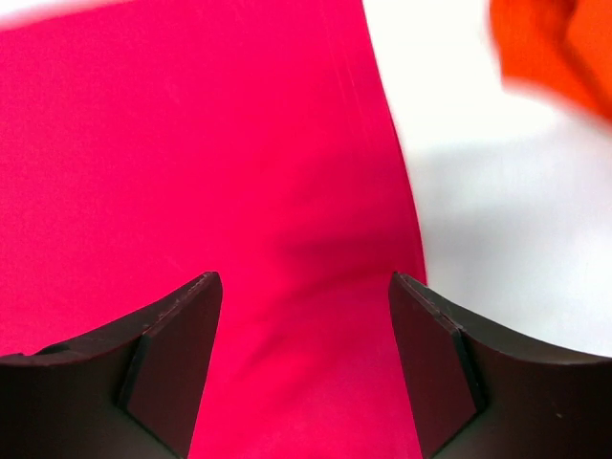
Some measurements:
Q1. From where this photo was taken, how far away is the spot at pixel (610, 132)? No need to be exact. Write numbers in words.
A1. Nineteen centimetres.

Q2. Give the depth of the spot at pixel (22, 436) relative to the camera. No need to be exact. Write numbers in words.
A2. Five centimetres.

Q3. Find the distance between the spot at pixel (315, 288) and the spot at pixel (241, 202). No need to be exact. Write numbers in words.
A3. Seven centimetres.

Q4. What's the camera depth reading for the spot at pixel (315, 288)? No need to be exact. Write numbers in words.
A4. Twenty-two centimetres.

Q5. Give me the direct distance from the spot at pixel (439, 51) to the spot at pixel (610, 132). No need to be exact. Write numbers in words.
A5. Ten centimetres.

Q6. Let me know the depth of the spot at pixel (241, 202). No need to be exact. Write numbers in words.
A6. Twenty-two centimetres.

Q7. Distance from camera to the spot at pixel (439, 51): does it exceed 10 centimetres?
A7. Yes.

